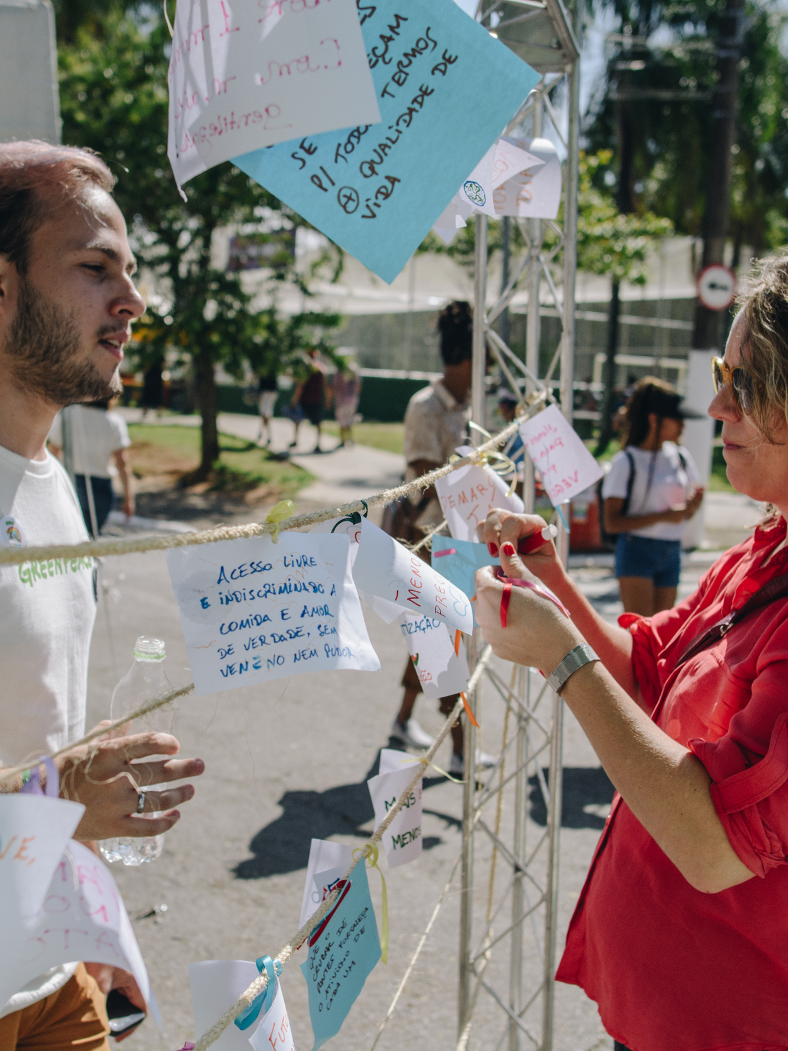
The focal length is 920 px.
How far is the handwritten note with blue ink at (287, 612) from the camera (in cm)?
119.3
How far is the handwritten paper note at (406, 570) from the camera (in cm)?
145.4
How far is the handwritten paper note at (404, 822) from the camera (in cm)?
178.4
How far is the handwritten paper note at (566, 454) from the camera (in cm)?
227.9
